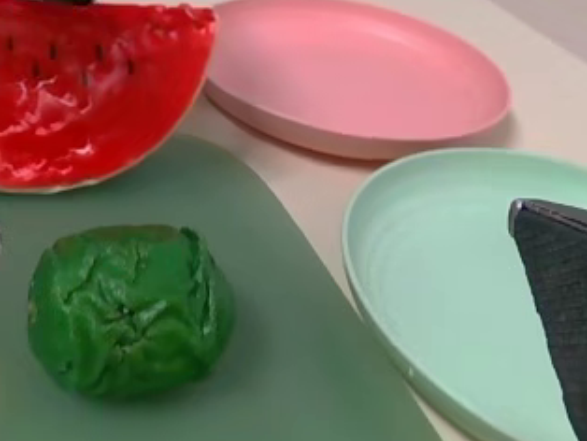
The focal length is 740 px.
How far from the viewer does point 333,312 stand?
0.29 metres

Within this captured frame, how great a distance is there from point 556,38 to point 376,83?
0.733 ft

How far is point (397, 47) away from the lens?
1.671ft

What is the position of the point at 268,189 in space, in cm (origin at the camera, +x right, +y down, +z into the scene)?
(-1.2, -1.5, 34.8)

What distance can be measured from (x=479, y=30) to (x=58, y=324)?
0.48 metres

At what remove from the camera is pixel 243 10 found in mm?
504

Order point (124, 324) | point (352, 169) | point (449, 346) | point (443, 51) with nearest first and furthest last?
point (124, 324) → point (449, 346) → point (352, 169) → point (443, 51)

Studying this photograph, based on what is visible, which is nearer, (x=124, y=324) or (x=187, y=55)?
(x=124, y=324)

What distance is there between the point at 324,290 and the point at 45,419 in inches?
4.73

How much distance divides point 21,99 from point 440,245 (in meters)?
0.19

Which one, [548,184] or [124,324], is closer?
[124,324]

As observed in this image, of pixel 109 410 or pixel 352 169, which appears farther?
pixel 352 169

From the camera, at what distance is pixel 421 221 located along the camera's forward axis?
0.35 m

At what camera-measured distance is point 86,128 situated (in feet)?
0.99

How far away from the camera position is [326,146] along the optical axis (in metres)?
0.38

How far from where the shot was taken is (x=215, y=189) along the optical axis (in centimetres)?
34.0

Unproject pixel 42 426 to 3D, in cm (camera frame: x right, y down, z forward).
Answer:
(-7.7, 6.3, 21.9)

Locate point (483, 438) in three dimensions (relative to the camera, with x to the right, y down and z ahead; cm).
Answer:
(6.0, 7.0, 25.0)

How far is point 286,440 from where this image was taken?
23.6 centimetres

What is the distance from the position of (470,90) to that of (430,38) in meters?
0.06

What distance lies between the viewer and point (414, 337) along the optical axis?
0.928 feet

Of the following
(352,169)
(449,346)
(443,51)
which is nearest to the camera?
(449,346)

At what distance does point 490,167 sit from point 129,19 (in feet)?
0.63
